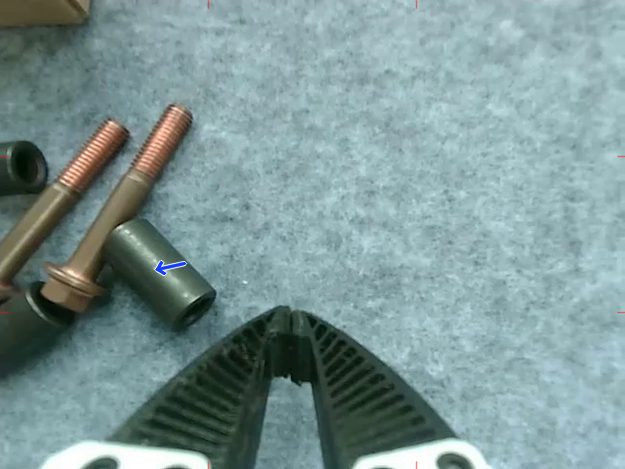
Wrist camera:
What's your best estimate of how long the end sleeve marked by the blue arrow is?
Approx. 3.8 centimeters.
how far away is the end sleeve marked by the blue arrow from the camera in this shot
Approx. 13.3 centimeters.
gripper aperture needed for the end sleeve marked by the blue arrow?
Approx. 1.7 centimeters.
